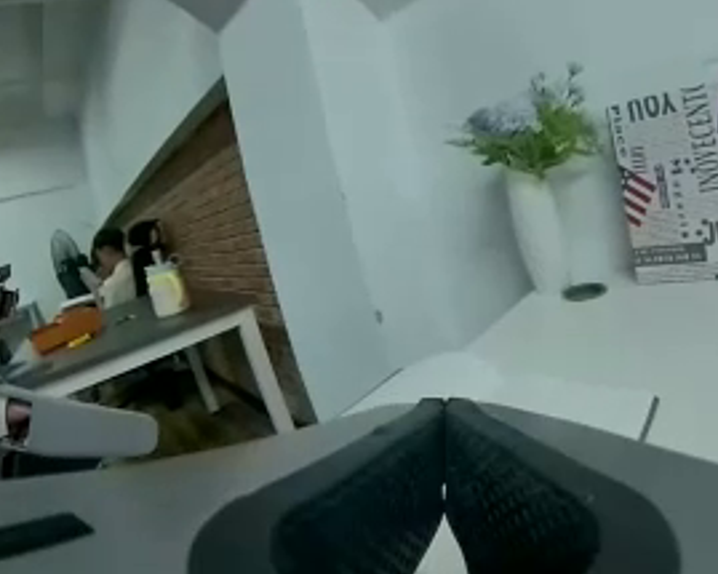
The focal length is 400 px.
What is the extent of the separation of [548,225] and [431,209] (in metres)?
0.321

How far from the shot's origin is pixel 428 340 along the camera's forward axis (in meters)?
0.836

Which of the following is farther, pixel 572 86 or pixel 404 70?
pixel 404 70

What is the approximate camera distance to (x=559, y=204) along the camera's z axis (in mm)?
583

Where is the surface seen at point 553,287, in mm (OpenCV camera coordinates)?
(287, 8, 556)

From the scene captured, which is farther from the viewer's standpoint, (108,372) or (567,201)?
(108,372)

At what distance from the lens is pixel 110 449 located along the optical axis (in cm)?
22.8

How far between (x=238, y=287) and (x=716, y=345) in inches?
72.56

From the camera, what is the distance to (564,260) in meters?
0.542

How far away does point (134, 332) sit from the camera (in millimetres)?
1288

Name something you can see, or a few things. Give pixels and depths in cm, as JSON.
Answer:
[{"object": "notebook", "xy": [532, 385], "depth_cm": 35.8}]

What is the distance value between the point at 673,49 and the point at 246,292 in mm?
1773

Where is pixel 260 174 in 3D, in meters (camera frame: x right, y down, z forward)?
(-0.244, -0.262, 0.950)

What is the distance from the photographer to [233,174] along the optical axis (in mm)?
1583

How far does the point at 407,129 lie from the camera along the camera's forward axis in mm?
784

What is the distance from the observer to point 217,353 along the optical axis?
2569mm

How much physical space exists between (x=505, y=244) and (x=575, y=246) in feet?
0.466

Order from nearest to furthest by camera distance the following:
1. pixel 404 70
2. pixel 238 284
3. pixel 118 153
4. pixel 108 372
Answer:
pixel 404 70 < pixel 108 372 < pixel 238 284 < pixel 118 153
